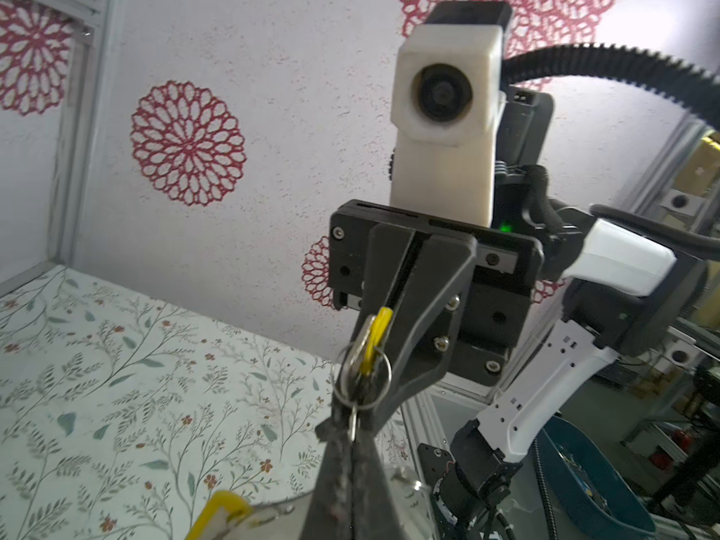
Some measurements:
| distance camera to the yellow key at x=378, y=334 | 11cm |
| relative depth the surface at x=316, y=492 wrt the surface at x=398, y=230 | -8cm |
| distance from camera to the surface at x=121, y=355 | 50cm |
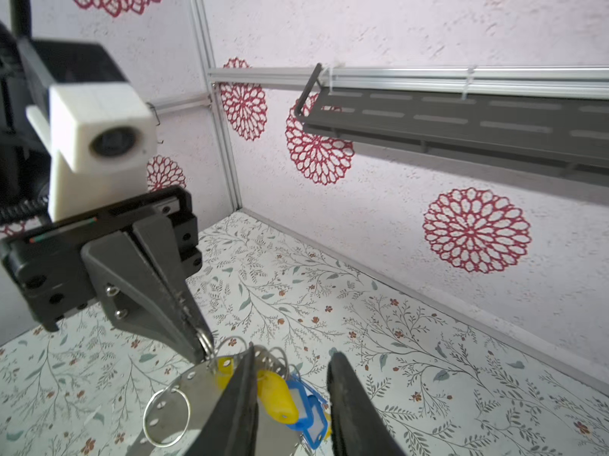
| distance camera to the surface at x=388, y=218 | 60cm |
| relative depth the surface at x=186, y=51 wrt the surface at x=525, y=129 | 36cm |
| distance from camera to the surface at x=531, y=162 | 31cm |
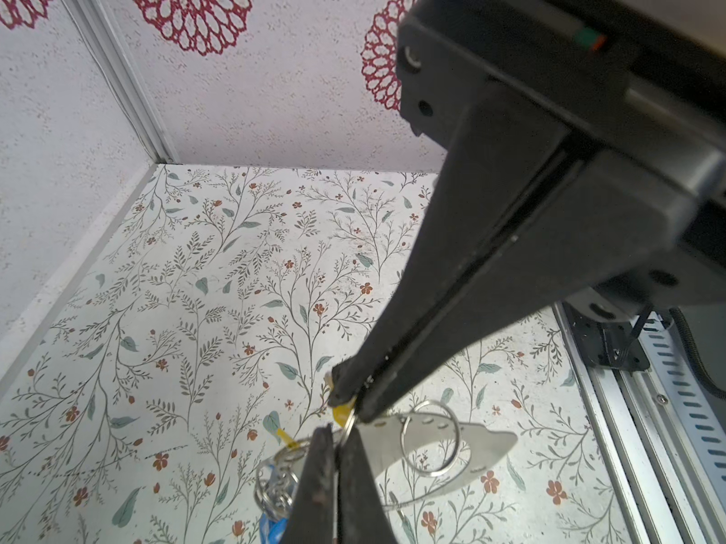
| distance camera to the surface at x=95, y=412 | 34cm |
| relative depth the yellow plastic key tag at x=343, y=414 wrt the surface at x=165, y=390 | -27cm |
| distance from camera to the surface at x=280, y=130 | 62cm |
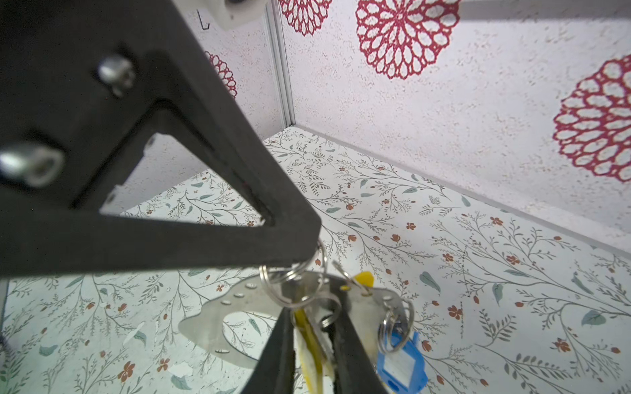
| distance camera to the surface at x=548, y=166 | 38cm |
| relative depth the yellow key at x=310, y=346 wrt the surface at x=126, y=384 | -19cm |
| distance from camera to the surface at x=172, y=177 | 63cm |
